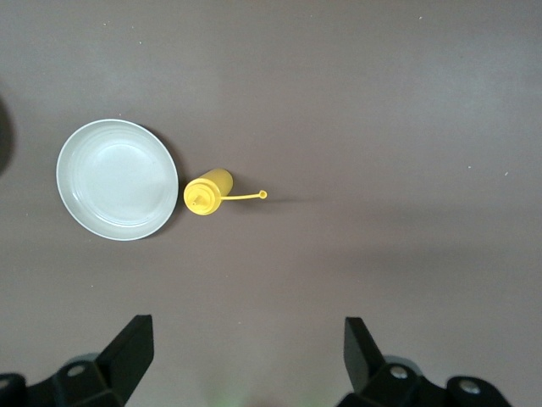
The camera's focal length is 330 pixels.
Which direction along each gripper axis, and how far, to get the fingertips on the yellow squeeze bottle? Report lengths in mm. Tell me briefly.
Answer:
It needs 69mm to the left, 46mm up and 247mm forward.
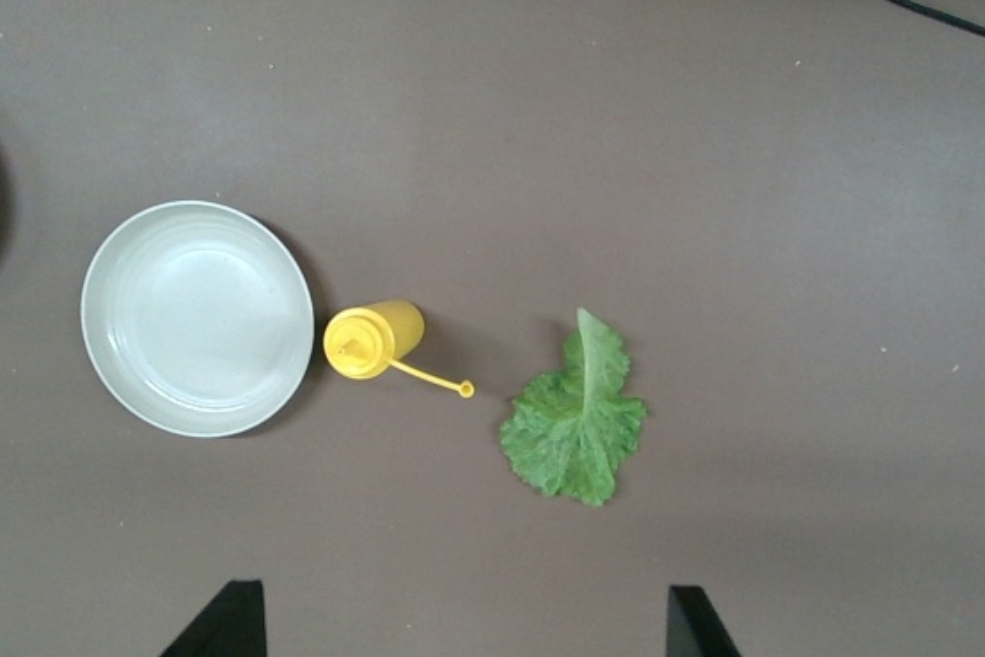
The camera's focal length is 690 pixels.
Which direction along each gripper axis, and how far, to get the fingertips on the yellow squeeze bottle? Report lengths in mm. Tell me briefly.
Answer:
It needs 83mm to the left, 34mm up and 286mm forward.
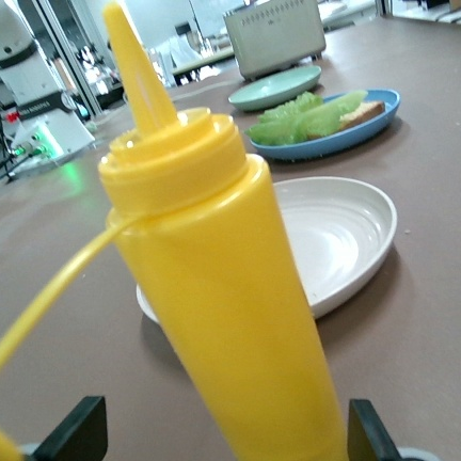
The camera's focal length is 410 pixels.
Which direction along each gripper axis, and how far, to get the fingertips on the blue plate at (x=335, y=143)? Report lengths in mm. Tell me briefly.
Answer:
It needs 100mm to the right, 152mm up and 318mm forward.
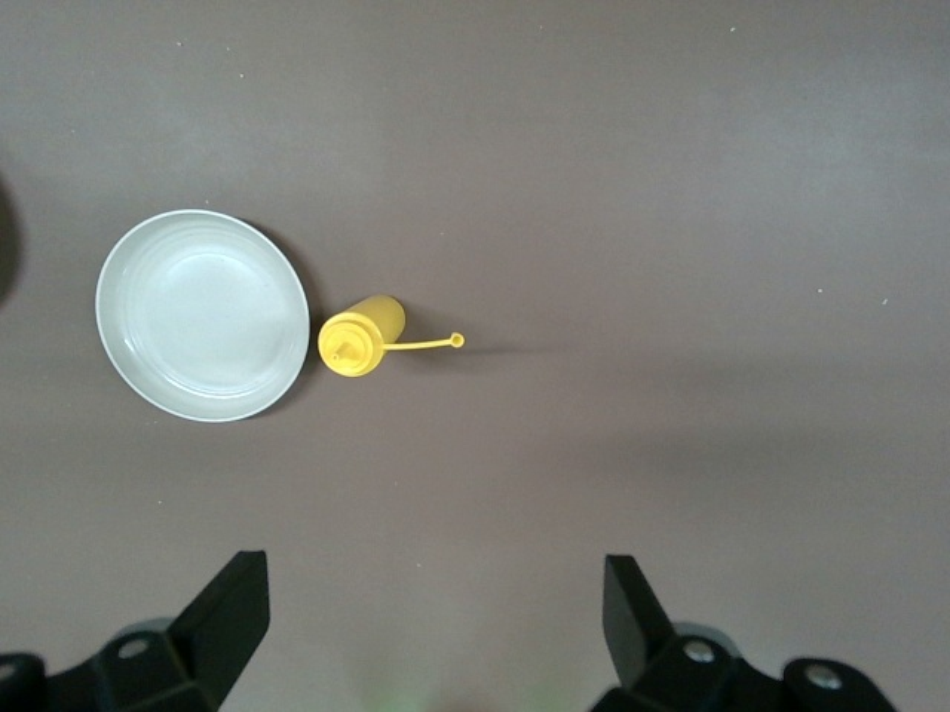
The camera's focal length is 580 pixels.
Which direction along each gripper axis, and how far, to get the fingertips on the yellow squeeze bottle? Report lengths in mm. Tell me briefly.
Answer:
It needs 71mm to the left, 46mm up and 246mm forward.
